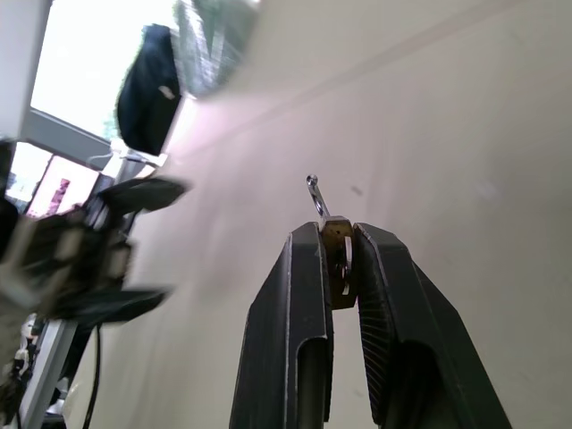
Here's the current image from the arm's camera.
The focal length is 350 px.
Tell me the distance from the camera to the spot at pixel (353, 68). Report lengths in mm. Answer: 232 millimeters
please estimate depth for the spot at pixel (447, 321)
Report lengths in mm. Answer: 63 millimeters
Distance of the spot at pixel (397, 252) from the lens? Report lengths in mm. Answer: 75 millimeters
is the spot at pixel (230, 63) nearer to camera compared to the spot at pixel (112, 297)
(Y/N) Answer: N
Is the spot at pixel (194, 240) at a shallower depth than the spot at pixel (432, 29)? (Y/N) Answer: N
